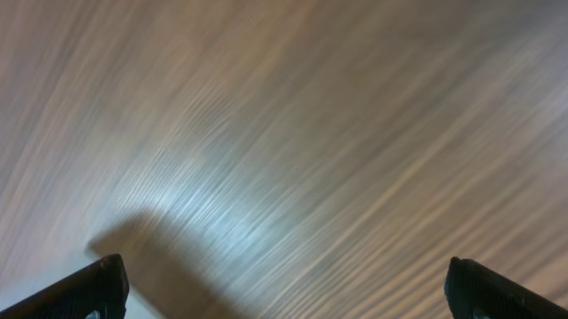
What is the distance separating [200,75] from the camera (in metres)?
0.257

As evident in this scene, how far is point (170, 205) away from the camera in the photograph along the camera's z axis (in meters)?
0.291

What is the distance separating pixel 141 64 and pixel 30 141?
0.498ft

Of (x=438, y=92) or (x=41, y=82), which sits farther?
(x=41, y=82)

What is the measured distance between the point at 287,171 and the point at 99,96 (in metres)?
0.178

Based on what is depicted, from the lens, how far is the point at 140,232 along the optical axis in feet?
1.008

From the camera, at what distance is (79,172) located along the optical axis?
12.40 inches

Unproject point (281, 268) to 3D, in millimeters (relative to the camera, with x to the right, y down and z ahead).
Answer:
(-1, 87, 271)

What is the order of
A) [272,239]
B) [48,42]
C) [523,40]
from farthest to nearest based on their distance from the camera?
[48,42] → [272,239] → [523,40]

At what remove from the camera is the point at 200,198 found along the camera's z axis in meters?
0.280

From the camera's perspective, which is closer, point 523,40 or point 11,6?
point 523,40

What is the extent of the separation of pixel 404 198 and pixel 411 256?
1.73 inches

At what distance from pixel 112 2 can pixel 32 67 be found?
108 millimetres

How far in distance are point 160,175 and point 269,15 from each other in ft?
0.521

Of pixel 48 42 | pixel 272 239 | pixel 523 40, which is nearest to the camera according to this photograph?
pixel 523 40

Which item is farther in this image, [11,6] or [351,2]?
[11,6]

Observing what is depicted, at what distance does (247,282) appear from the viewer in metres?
0.284

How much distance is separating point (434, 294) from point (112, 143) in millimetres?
287

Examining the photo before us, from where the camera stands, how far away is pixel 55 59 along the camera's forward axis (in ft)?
0.973

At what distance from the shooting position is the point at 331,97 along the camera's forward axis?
231 mm

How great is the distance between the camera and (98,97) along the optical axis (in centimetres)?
29.1

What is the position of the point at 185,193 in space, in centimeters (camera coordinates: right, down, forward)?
(-8.3, 2.9, 28.4)

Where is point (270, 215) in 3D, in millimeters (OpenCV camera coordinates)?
(-10, 44, 264)
